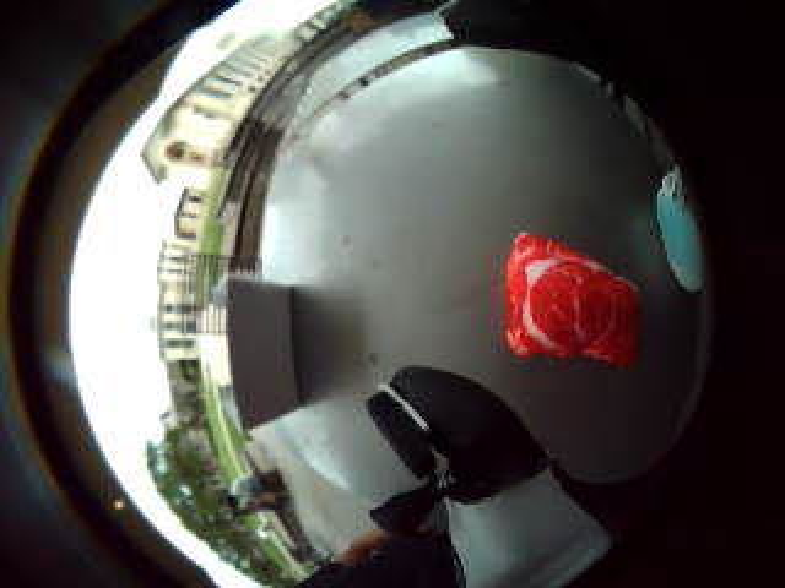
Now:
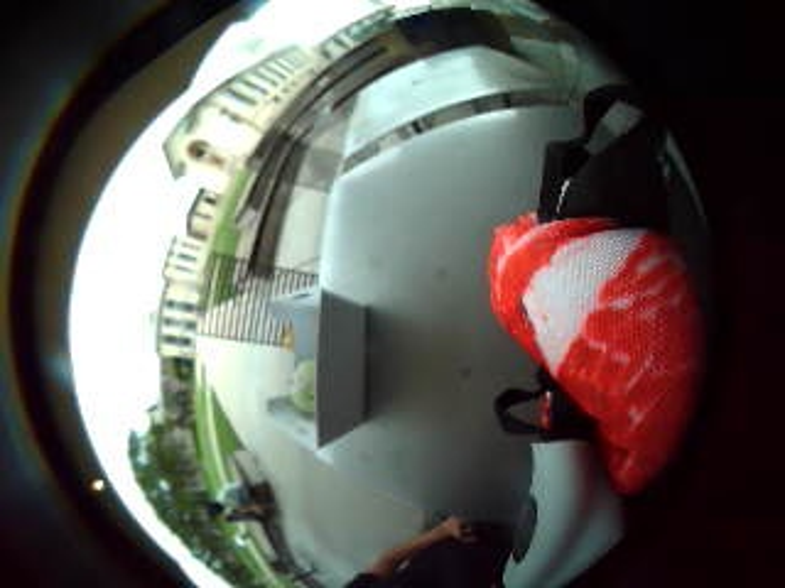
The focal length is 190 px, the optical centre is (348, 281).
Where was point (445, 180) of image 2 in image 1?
[370, 138]
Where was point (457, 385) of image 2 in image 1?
[376, 377]
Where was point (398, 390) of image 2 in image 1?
[325, 377]
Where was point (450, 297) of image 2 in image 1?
[366, 271]
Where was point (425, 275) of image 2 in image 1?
[344, 248]
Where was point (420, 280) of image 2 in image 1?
[339, 254]
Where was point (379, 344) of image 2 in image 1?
[307, 327]
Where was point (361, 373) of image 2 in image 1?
[295, 358]
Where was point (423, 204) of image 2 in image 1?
[347, 170]
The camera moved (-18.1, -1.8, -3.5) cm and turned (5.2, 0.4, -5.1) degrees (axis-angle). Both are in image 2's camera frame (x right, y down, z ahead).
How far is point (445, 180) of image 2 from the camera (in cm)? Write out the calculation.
Match in image 1: (370, 138)
Lens distortion: too large to triangulate
Depth ≈ 43.3 cm
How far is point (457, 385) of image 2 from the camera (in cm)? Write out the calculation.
Match in image 1: (376, 377)
Lens distortion: too large to triangulate
Depth ≈ 30.3 cm
